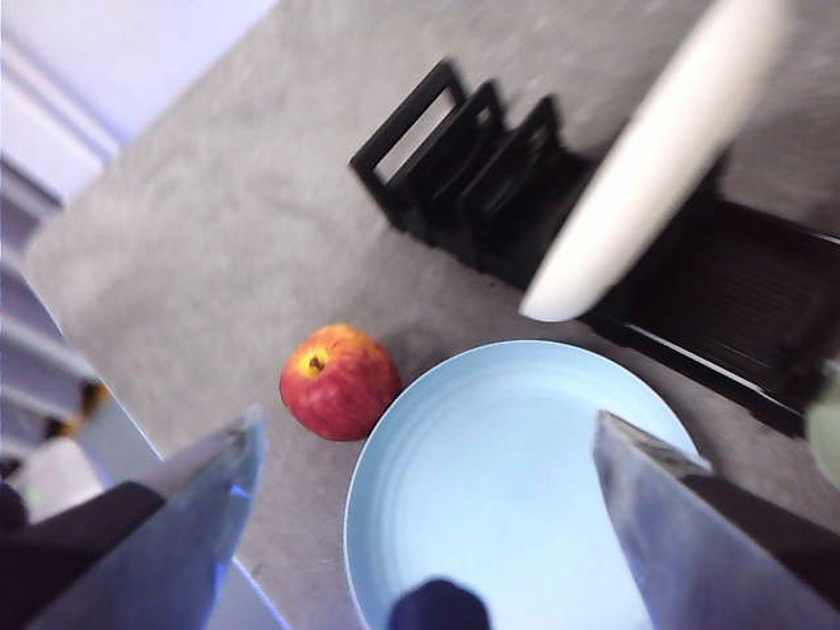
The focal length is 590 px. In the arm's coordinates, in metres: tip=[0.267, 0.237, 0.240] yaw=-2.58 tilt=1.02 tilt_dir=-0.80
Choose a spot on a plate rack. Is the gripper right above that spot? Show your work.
Plate rack: pixel (486, 177)
Where the gripper would land: (559, 604)
Gap right in the image ≈ -0.009 m
Gap up in the image ≈ 0.242 m
Image right, in the arm's axes = (cos(yaw), sin(yaw)) = (cos(-2.58), sin(-2.58)) = (-0.846, -0.533)
Image up, in the arm's axes = (-sin(yaw), cos(yaw)) = (0.533, -0.846)
Move = gap right × image right + gap up × image up = -0.009 × (-0.846, -0.533) + 0.242 × (0.533, -0.846) = (0.137, -0.200) m
Target = tip + move = (0.267, 0.237) + (0.137, -0.200) = (0.404, 0.037) m
Length of the move = √(0.137² + (-0.200)²) = 0.242 m
Lined up (within 0.02 m)? 0.242 ≥ 0.02, so no
